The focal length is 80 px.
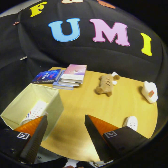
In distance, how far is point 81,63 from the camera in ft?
2.638

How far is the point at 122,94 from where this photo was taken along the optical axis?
0.497 m

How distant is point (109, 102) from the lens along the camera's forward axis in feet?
1.475

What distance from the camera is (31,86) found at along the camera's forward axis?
35.3 centimetres

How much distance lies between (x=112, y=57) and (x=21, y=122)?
3.048 ft

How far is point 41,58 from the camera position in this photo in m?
0.878

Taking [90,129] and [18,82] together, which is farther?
[18,82]

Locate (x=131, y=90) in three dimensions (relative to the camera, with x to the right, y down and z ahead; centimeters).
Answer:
(38.7, 5.3, 52.4)

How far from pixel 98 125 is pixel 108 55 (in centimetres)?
71.5

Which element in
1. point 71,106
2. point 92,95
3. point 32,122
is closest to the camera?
point 32,122

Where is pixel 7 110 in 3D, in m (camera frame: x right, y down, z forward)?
(-0.340, 0.140, 0.197)

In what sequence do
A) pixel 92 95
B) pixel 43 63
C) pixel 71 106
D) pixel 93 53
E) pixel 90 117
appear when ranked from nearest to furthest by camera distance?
pixel 90 117, pixel 71 106, pixel 92 95, pixel 93 53, pixel 43 63

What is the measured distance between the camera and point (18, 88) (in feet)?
2.470

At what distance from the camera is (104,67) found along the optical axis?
0.765 metres

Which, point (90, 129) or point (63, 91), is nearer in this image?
point (90, 129)

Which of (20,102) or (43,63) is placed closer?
(20,102)

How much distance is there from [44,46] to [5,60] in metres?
0.549

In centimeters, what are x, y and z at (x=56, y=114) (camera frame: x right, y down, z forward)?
(-12.6, 16.8, 31.8)

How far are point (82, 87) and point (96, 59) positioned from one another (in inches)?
14.71

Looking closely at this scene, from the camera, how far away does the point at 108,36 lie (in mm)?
534

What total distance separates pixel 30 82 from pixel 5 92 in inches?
17.59

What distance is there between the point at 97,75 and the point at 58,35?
618mm

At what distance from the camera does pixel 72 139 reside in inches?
10.31
